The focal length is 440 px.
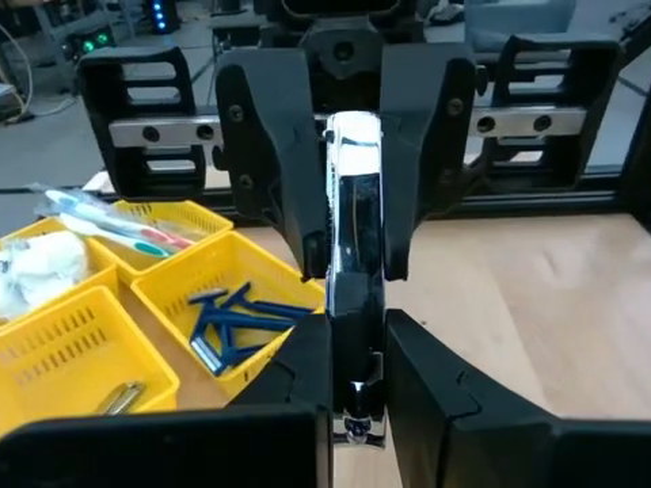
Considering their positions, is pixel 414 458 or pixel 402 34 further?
pixel 402 34

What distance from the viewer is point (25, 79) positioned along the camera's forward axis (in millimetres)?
3826

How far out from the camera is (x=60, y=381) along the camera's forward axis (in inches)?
14.38

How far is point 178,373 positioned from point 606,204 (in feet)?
1.644

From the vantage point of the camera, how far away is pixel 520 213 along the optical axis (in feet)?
1.709

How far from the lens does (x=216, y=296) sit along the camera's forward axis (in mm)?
425

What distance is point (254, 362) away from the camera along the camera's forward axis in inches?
12.38

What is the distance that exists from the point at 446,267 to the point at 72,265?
14.55 inches

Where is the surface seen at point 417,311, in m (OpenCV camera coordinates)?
(0.085, 0.063, 0.411)

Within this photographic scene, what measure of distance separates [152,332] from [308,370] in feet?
1.216

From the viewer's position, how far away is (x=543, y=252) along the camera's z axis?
46.8 centimetres

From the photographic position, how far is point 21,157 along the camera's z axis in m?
2.944

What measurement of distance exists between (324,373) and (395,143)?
7.3 centimetres

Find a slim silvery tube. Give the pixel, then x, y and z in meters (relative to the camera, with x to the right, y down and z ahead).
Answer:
[353,258], at (0.006, 0.003, 0.101)

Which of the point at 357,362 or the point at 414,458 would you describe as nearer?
the point at 414,458

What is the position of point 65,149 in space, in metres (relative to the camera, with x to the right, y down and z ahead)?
(-1.800, -0.652, 2.998)

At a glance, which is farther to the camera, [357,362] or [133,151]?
[133,151]

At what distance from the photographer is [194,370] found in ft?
1.212
